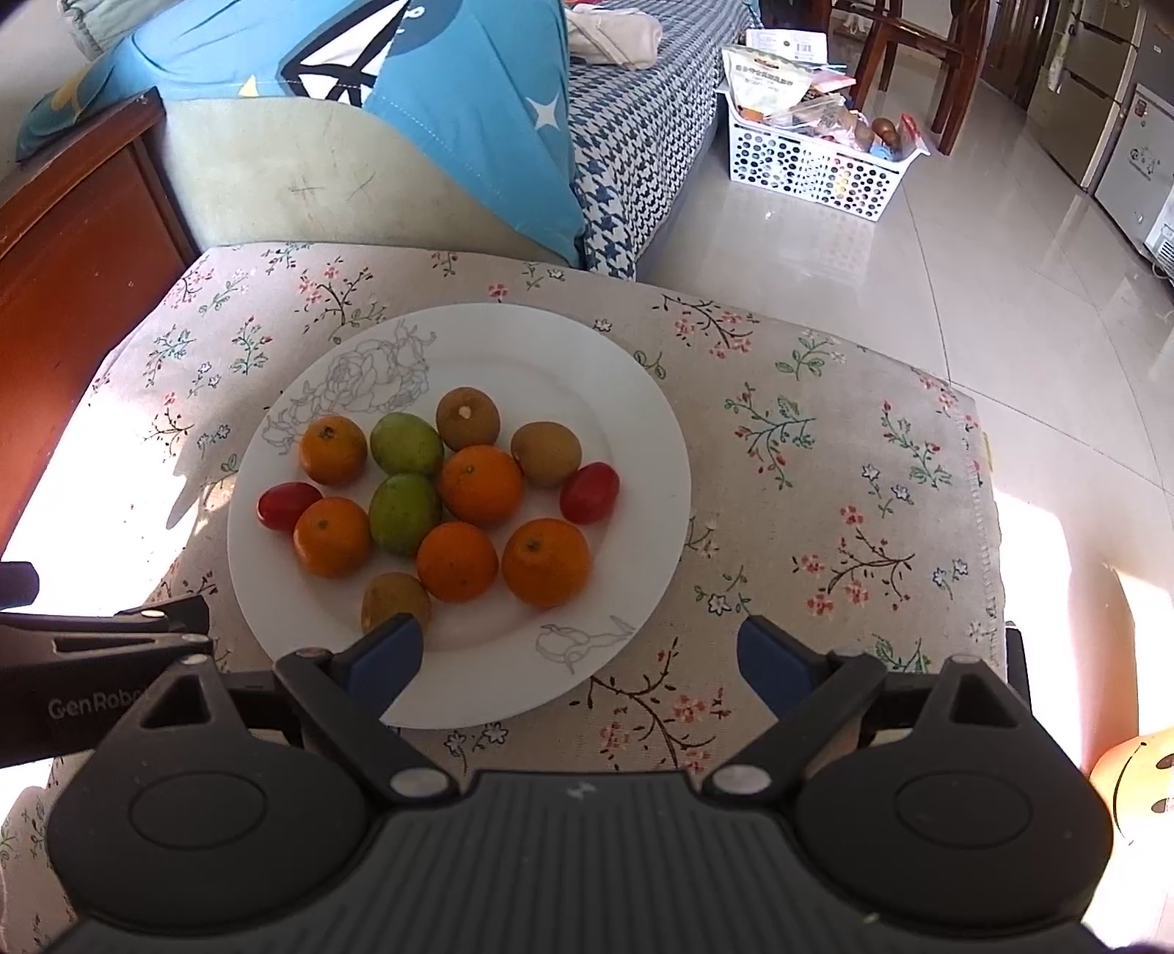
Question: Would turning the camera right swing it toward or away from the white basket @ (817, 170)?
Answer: Toward.

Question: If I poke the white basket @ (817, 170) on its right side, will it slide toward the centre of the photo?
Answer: Yes.

